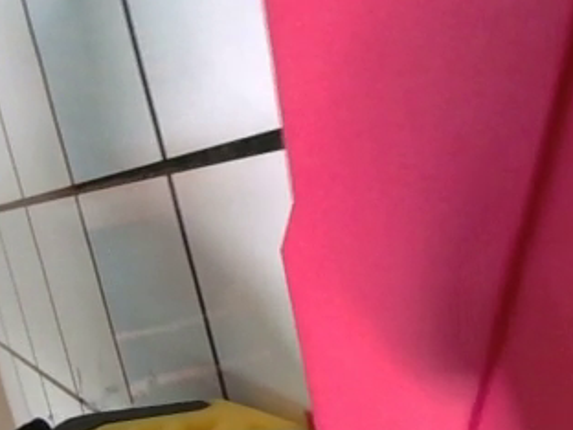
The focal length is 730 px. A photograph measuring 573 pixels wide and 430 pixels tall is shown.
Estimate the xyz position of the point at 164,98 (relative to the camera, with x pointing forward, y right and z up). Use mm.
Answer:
(183, -29, 29)

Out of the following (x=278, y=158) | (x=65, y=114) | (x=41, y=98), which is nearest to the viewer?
(x=278, y=158)

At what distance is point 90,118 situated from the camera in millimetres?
242

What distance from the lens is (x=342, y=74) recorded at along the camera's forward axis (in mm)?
107

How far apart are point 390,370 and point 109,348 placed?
0.205 meters

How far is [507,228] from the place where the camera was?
0.276 ft

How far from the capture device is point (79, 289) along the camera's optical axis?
317 mm

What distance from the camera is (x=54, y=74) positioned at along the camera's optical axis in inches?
10.42

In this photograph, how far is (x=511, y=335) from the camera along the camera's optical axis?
0.282ft

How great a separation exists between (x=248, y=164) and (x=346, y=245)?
0.042 metres

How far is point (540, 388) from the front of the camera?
83 millimetres

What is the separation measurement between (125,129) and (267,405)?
89 millimetres

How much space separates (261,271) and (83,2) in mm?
106

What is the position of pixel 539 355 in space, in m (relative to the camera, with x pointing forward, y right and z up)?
(0.082, 0.030, -0.017)

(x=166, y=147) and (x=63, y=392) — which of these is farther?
(x=63, y=392)

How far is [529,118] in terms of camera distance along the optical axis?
0.077m

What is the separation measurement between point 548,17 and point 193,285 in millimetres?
143

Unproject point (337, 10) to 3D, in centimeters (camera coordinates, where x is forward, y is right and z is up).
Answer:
(10.5, 0.7, 3.0)

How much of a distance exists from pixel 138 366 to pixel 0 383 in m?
0.456

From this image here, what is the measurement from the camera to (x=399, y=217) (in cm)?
10.3

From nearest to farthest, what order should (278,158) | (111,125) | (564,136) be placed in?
(564,136) → (278,158) → (111,125)

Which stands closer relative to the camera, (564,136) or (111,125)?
(564,136)

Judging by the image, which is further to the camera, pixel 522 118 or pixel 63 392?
pixel 63 392
